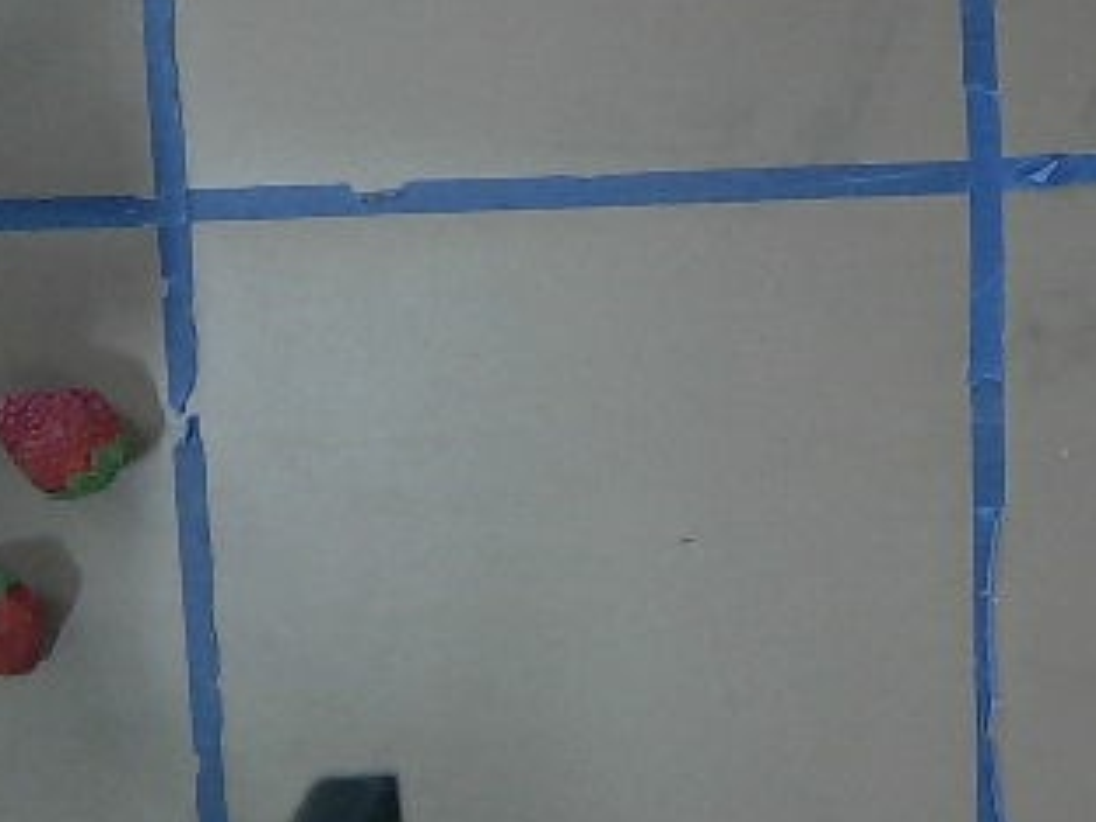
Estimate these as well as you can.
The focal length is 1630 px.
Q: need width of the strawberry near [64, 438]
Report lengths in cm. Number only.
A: 3.5
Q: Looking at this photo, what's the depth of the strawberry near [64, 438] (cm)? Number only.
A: 46.7
